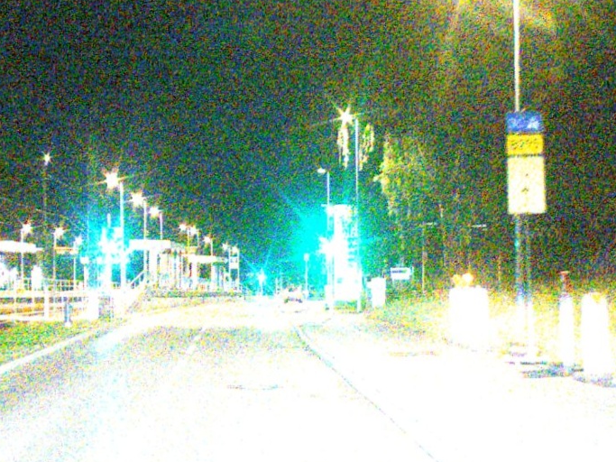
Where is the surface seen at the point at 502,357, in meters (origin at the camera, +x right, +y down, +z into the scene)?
(3.61, 2.24, 27.10)

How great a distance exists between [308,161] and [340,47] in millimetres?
35462

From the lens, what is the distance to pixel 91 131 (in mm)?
47428

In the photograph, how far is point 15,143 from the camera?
47289 millimetres

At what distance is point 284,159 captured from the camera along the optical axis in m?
77.4

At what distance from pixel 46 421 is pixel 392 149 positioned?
4817 cm

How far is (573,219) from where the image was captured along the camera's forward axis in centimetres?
5048

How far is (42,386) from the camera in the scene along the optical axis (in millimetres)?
21336

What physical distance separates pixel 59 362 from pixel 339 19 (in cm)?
1984

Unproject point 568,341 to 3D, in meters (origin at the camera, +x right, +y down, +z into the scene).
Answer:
(3.88, 1.57, 21.75)

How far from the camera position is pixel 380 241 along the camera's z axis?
76.3 metres

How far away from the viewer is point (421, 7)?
4056 centimetres

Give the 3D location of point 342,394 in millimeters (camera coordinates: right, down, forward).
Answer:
(482, 2186, 20388)

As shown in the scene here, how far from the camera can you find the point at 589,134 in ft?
150

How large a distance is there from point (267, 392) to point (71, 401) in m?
3.24

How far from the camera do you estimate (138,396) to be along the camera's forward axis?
64.8 ft
